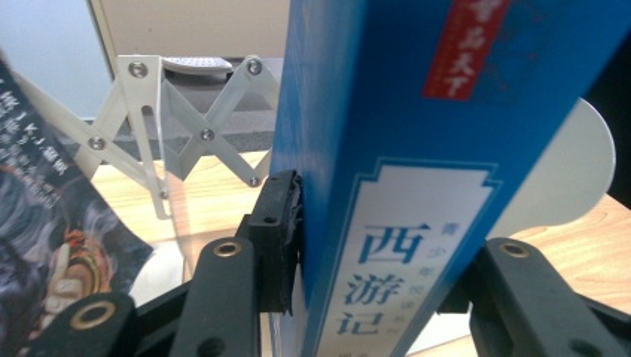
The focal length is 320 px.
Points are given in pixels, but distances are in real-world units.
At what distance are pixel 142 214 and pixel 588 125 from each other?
0.33 m

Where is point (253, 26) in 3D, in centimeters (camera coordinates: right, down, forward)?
(-24.9, -60.9, 128.3)

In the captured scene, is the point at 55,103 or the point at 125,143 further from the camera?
the point at 125,143

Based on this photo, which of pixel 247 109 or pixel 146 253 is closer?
pixel 146 253

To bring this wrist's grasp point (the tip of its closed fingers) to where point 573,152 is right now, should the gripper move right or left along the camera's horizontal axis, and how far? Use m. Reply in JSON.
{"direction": "right", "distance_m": 0.126}

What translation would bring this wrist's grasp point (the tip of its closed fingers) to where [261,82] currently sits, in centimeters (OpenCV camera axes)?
(-4.7, -7.2, 10.3)

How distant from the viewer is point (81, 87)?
48.74 inches

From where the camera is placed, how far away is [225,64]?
70.55 inches

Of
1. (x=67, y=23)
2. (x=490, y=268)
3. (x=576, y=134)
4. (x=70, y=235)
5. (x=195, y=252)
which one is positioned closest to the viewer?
(x=490, y=268)

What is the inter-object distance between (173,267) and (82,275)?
0.218ft

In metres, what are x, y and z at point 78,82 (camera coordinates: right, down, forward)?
(-0.910, -0.368, 1.224)

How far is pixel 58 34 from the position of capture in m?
1.10

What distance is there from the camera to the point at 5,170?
15.3 centimetres

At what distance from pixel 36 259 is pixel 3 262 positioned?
0.02m

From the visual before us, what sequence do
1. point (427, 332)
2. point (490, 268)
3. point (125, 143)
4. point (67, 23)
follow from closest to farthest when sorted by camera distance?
point (490, 268), point (427, 332), point (67, 23), point (125, 143)

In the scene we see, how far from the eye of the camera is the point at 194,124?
22.3 cm

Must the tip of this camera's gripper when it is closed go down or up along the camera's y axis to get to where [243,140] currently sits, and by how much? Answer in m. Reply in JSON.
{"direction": "up", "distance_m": 0.179}

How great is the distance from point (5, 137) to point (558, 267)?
419mm

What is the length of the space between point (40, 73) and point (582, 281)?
1.60 meters

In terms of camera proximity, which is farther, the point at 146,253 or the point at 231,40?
the point at 231,40

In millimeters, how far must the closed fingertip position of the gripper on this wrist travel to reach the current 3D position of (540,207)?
144

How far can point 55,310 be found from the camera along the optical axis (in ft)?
0.57

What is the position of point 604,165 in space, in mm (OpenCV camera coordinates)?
(141, -6, 156)

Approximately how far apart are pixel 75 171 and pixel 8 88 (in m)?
0.06

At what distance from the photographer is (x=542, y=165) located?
185 millimetres

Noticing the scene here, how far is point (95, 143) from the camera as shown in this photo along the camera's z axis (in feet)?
0.68

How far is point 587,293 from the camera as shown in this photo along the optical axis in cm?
28.2
